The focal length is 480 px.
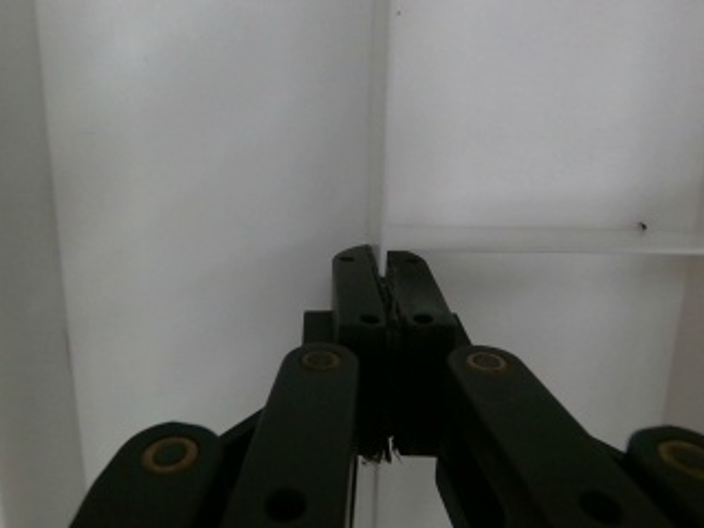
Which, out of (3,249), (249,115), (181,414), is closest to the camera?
(3,249)

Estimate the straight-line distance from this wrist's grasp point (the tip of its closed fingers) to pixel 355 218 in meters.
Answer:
0.021

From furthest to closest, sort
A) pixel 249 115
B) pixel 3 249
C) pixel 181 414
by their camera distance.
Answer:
pixel 181 414 → pixel 249 115 → pixel 3 249

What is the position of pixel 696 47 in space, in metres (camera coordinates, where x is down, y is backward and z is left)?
(-0.051, -0.115, -0.081)

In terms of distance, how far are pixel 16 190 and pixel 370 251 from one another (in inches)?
3.35

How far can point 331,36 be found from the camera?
0.113 metres

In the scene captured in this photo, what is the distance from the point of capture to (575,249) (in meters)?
0.106

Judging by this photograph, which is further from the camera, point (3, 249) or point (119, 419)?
point (119, 419)

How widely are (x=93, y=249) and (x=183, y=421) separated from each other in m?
0.055

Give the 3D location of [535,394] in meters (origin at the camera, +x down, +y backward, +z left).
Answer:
(0.018, -0.066, -0.025)

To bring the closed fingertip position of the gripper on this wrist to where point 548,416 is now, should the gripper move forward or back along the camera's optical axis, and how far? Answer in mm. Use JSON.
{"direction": "back", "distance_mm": 52}

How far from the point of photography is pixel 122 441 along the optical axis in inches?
5.52

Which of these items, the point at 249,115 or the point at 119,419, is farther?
the point at 119,419

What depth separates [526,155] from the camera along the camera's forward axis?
121 mm

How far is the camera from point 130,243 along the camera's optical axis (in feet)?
0.411

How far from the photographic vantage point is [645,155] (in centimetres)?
12.1

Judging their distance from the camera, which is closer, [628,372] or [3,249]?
[3,249]

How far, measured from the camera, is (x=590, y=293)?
0.131 meters

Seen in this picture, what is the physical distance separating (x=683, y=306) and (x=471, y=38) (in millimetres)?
92

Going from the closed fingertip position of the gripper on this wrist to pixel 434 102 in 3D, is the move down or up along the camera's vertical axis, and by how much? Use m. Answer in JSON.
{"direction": "up", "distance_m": 0.047}

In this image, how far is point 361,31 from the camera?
11.2cm

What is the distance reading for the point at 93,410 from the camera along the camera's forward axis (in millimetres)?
138

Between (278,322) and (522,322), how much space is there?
66 mm

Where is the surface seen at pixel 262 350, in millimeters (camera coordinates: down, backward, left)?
(24, -132, 25)

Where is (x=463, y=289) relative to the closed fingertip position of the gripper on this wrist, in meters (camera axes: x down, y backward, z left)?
(-0.001, -0.003, -0.021)

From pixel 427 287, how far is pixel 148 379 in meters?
0.090

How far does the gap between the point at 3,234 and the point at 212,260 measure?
4.7 cm
